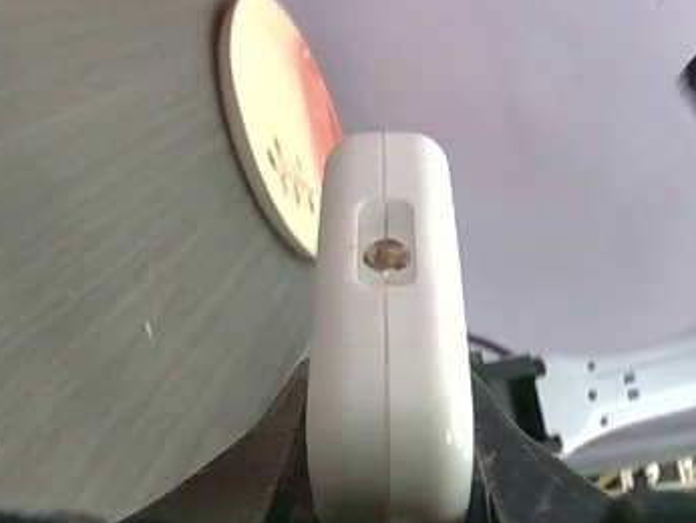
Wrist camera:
The surface at (652, 258) and the surface at (300, 149): which is further from the camera? Answer: The surface at (652, 258)
How far off is the surface at (262, 159) from whoever took this picture? Answer: 53.5 cm
What's the distance from my viewpoint to the surface at (385, 125)? Answer: 73.8 cm
What's the straight distance from the surface at (302, 511) over to the surface at (385, 125)? Answer: 67.5 cm
What's the z-distance of the surface at (302, 511) from the camera? Answer: 8.2 cm
The surface at (471, 517) vs the surface at (25, 389), which is nearer the lens? Answer: The surface at (471, 517)
